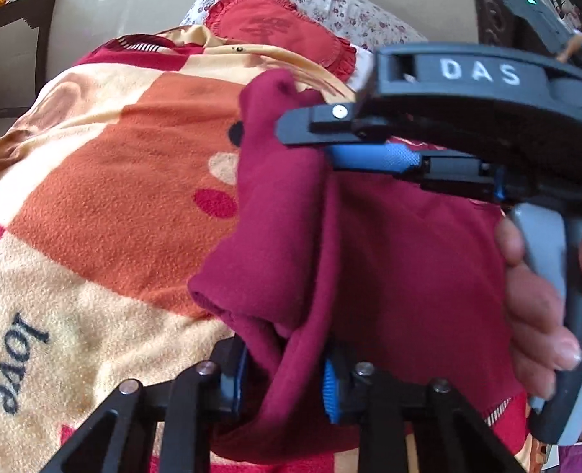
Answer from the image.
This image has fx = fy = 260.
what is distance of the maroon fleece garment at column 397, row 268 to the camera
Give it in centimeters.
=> 16.9
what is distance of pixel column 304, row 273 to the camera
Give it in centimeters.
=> 9.2
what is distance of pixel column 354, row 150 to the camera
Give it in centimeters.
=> 12.8
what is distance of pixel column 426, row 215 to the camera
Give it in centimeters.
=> 23.1
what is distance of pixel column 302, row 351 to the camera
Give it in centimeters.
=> 8.4
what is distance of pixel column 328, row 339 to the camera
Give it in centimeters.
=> 9.7
